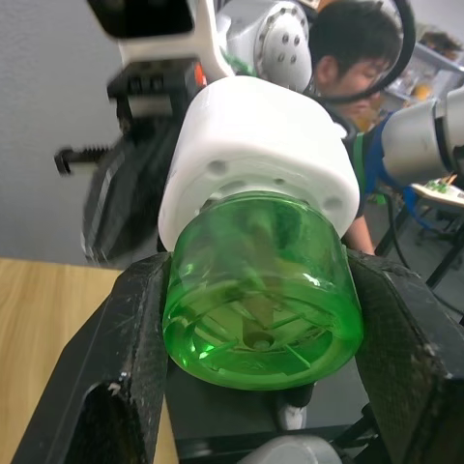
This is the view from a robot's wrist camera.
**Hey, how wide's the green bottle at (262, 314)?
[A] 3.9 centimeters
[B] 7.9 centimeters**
[A]

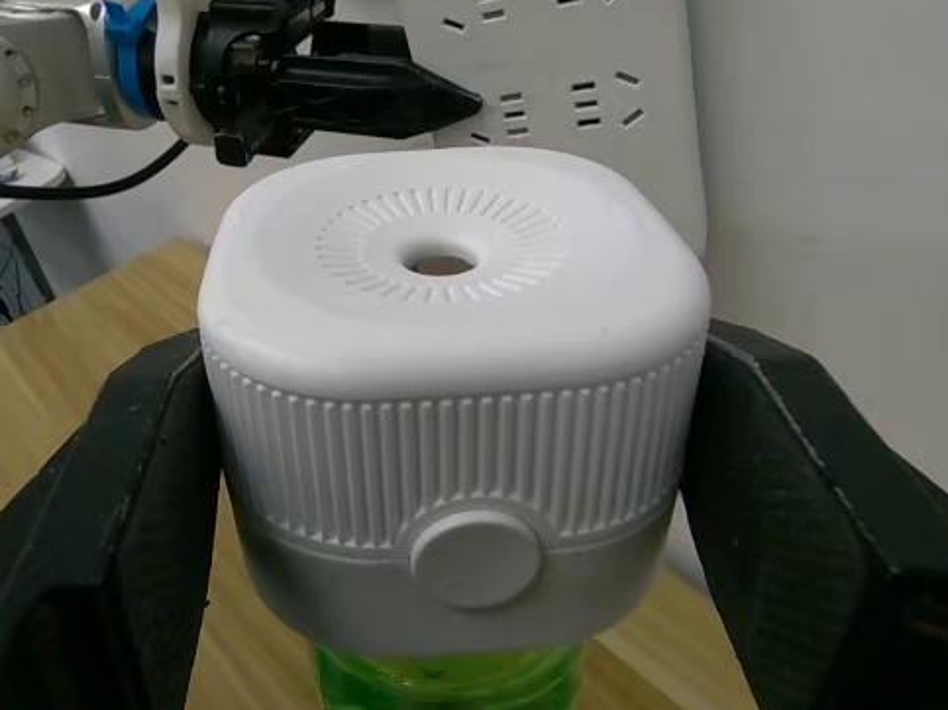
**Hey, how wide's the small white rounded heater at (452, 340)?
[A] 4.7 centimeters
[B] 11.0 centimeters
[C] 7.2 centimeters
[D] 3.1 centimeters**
[A]

